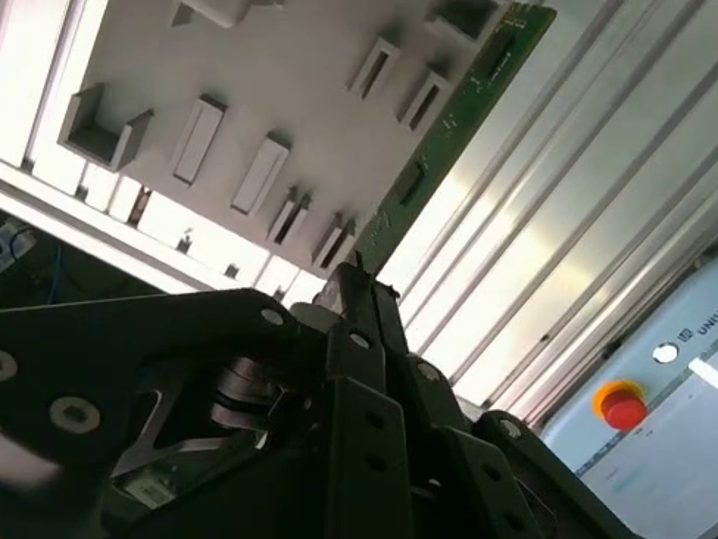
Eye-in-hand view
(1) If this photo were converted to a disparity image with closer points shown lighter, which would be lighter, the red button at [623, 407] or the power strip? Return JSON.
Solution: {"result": "the red button"}
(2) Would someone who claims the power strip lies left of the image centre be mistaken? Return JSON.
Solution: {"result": "no"}
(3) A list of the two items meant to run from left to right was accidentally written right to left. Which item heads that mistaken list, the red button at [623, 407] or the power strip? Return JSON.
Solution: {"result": "the red button"}
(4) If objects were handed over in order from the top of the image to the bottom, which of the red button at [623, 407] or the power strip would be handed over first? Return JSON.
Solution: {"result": "the power strip"}
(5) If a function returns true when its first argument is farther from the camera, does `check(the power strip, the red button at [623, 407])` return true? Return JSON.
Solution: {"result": "yes"}
